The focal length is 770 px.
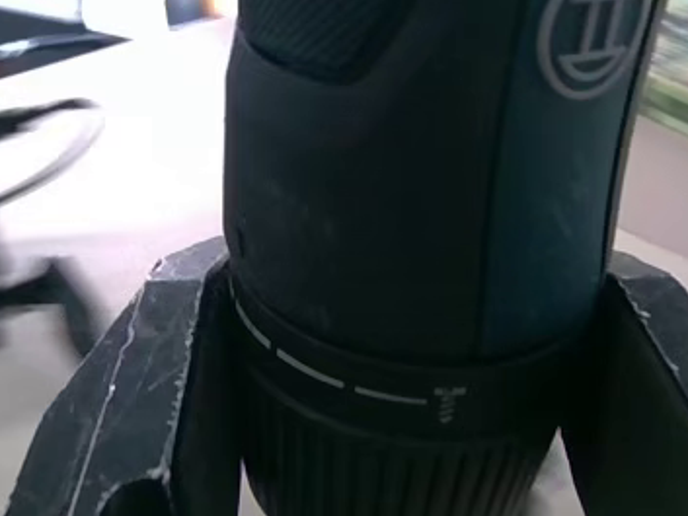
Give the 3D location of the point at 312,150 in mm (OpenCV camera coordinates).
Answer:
(-2, -9, 62)

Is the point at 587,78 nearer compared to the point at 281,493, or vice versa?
the point at 587,78

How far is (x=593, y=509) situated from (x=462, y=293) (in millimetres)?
33

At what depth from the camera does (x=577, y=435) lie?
0.085 m

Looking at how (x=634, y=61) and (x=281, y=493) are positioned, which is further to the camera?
(x=281, y=493)

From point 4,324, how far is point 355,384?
0.365 meters

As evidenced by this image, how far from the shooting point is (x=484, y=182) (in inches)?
2.35

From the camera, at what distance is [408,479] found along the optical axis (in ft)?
0.250

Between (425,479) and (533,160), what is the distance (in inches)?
1.33

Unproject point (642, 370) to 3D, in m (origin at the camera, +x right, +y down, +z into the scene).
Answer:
(0.027, 0.010, 0.070)

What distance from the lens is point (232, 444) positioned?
82 mm

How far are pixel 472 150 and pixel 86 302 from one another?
0.308 m

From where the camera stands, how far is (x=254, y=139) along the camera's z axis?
6.6 cm

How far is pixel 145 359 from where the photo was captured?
0.225 feet

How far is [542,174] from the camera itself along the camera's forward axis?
61mm

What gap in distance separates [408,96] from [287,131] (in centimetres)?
1.1

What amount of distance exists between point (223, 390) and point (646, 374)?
0.130 feet

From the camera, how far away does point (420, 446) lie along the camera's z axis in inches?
2.88

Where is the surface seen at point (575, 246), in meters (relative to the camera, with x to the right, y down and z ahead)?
(0.020, -0.001, 0.067)

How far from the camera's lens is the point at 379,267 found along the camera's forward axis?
0.210 feet

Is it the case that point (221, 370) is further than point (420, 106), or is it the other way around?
point (221, 370)
